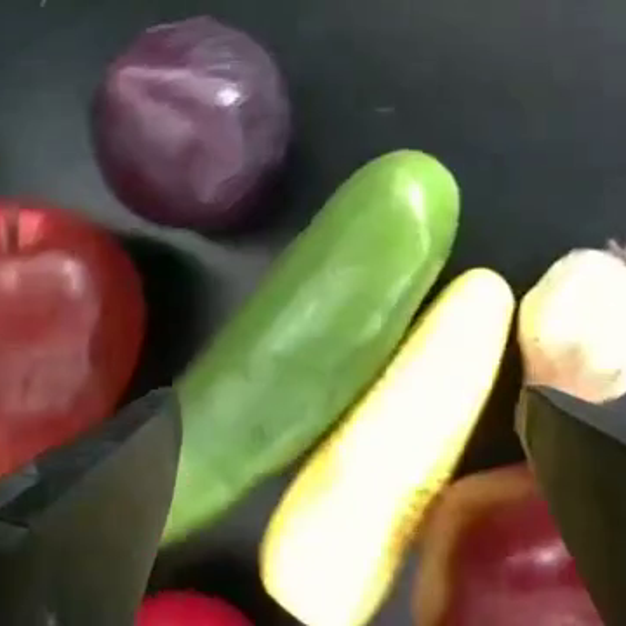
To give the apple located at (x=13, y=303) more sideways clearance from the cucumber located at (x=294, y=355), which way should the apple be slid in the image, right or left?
Left
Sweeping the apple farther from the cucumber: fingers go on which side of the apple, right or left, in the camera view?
Right
